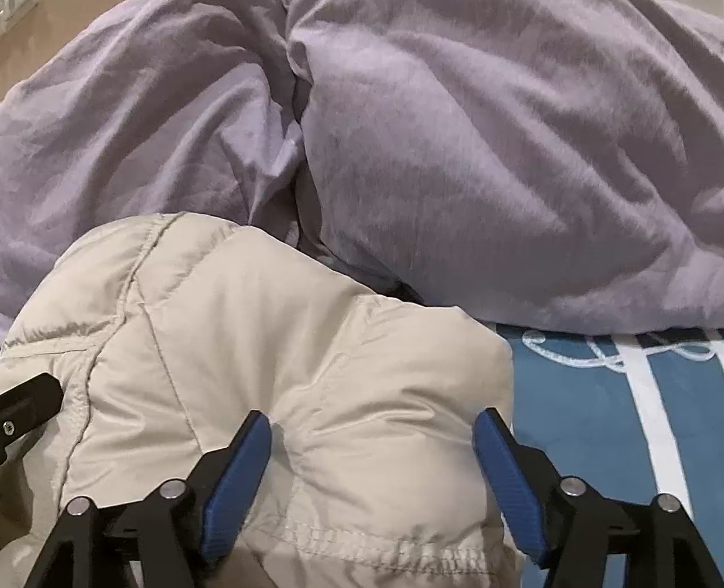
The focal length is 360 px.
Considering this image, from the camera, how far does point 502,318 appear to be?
0.826 feet

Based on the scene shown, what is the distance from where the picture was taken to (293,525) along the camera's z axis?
74 millimetres

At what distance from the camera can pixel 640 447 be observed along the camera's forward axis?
17.0 centimetres

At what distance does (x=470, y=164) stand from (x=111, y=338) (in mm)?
200

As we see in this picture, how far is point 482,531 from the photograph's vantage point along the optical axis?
0.249ft

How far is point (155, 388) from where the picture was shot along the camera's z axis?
100 millimetres

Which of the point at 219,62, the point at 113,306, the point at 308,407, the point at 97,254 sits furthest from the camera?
the point at 219,62

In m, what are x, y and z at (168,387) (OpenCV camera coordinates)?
(-0.063, 0.029, 0.101)

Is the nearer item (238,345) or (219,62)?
(238,345)

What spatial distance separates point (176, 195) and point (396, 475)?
255 millimetres

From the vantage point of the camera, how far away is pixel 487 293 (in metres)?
0.24

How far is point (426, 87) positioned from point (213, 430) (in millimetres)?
207

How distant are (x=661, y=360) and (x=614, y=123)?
0.20m

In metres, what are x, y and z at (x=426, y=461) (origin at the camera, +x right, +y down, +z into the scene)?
(0.017, 0.043, 0.084)

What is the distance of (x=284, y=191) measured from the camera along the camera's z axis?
27.0 centimetres

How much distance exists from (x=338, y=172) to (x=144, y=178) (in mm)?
159

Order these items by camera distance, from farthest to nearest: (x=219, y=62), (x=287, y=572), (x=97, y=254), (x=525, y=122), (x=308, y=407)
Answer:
(x=219, y=62), (x=525, y=122), (x=97, y=254), (x=308, y=407), (x=287, y=572)

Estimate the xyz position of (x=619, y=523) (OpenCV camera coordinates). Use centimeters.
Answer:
(5.6, 4.8, 5.0)

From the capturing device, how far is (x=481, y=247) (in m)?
0.21

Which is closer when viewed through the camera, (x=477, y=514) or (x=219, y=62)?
(x=477, y=514)

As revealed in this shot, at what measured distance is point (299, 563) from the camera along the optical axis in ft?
0.21

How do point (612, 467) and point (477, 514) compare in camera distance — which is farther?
point (612, 467)
